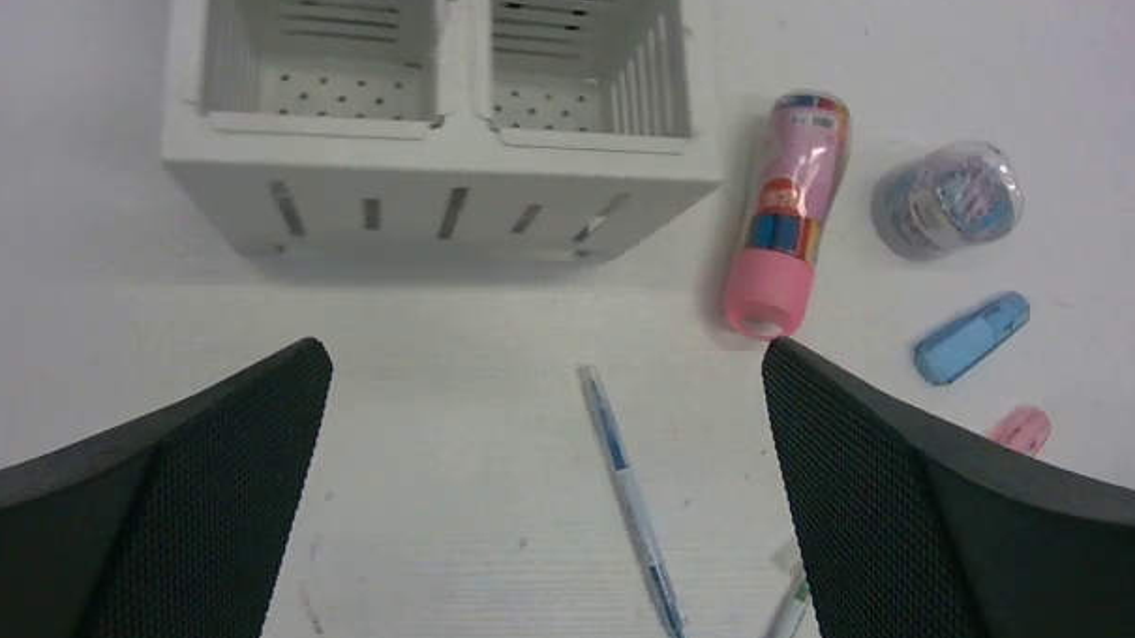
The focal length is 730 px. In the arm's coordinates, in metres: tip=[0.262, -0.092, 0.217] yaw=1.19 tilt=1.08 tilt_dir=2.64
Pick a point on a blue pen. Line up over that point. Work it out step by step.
Blue pen: pixel (650, 556)
Where the gripper would land: (453, 415)
Offset right in the image: about 0.097 m
Offset up in the image: about -0.067 m
Image right, in the arm's axes = (cos(yaw), sin(yaw)) = (cos(1.19), sin(1.19)) = (0.372, 0.928)
Image up, in the arm's axes = (-sin(yaw), cos(yaw)) = (-0.928, 0.372)
Move = offset right * image right + offset up * image up = 0.097 * (0.372, 0.928) + (-0.067) * (-0.928, 0.372) = (0.098, 0.065) m
Goal = tip + move = (0.262, -0.092) + (0.098, 0.065) = (0.360, -0.027) m
Distance to move = sqrt(0.098^2 + 0.065^2) = 0.118 m
Already lined up (within 0.02 m)? 0.118 >= 0.02, so no
